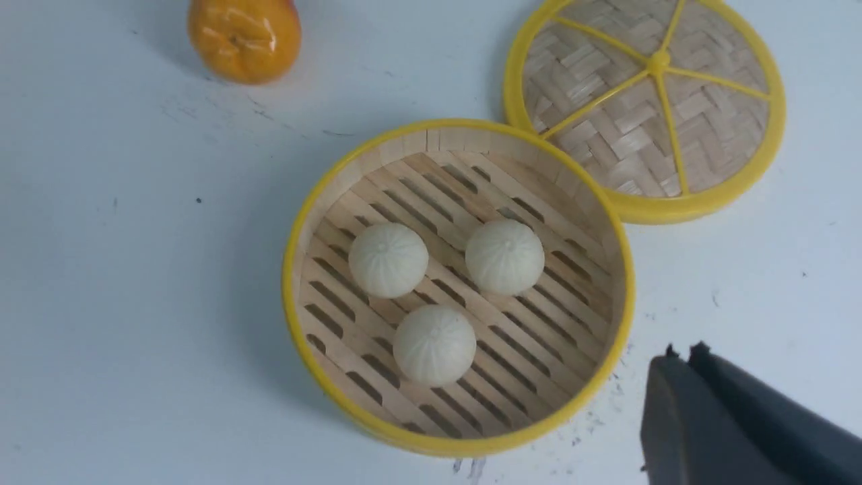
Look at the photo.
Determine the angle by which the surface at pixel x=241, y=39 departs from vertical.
Around 37 deg.
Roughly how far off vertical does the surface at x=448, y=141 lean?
Around 3 deg.
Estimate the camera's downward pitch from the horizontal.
Around 69 deg.
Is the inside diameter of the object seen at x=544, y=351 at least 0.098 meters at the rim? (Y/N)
Y.
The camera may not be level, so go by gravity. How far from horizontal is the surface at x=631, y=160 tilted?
Around 15 deg.
